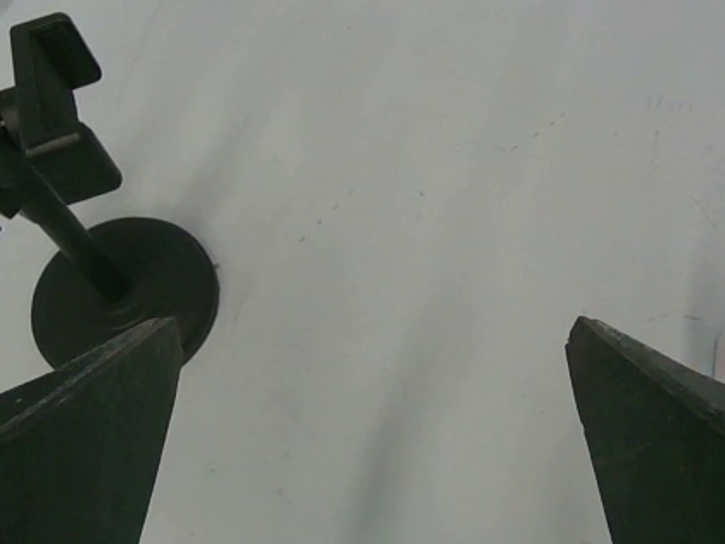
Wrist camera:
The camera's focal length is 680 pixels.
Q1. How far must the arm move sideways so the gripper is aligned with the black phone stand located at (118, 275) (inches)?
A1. Left: 5.9 in.

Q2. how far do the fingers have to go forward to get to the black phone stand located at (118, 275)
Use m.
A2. 0.158 m.

